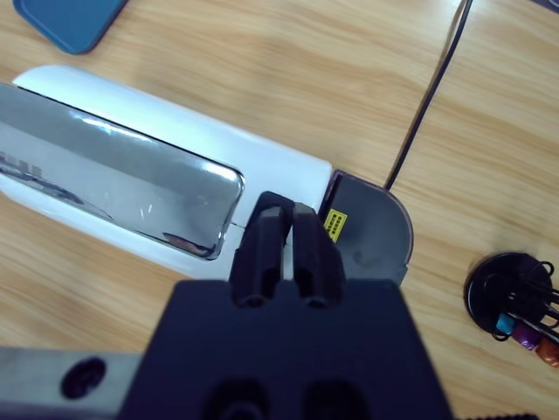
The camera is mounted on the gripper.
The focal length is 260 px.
* **real distance point (x=86, y=135) to point (x=481, y=304):** 17.0 inches.
* **point (x=86, y=135) depth value:** 5.2 inches.
* **point (x=443, y=377) camera depth:** 13.7 inches.
* **point (x=481, y=304) camera range:** 13.0 inches.
* **Euclidean distance point (x=60, y=38) to point (x=443, y=377):** 27.9 inches.
* **camera depth of point (x=42, y=290):** 15.2 inches.
* **camera range to point (x=60, y=38):** 13.7 inches.
